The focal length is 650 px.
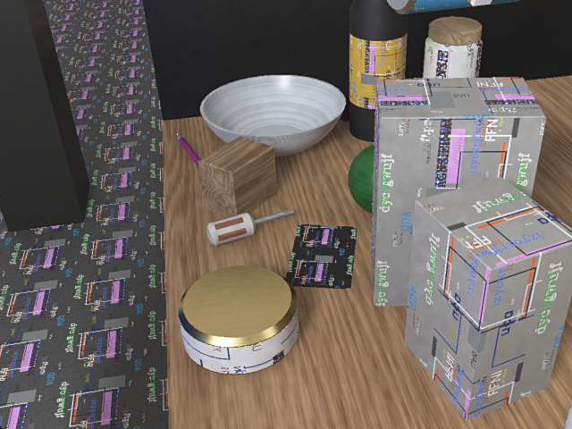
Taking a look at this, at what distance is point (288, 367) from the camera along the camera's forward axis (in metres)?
0.46

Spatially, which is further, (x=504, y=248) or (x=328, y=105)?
(x=328, y=105)

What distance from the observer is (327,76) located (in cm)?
99.4

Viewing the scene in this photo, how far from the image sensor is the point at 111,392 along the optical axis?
4.996ft

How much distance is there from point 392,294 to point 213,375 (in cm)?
14.7

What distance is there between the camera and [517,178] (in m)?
0.43

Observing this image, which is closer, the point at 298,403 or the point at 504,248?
the point at 504,248

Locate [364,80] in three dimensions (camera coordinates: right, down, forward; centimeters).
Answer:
(8.3, -14.1, 68.9)

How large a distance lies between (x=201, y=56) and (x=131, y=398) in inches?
34.88

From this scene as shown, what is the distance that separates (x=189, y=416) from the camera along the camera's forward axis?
0.43 meters

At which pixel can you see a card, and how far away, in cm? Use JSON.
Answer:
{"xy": [323, 256], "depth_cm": 55.6}

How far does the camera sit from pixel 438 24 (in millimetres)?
718

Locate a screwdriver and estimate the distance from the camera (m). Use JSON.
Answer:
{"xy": [238, 227], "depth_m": 0.571}

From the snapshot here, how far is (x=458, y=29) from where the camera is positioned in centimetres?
70.1

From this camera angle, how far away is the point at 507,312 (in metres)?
0.37

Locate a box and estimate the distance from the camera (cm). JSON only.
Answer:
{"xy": [489, 293], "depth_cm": 35.1}

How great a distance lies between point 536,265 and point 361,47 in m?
0.38

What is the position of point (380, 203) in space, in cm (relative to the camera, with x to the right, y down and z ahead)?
(6.5, -0.8, 44.9)

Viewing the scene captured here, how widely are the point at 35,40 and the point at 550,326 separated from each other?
171.4cm

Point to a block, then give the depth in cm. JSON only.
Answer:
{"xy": [238, 177], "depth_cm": 58.5}
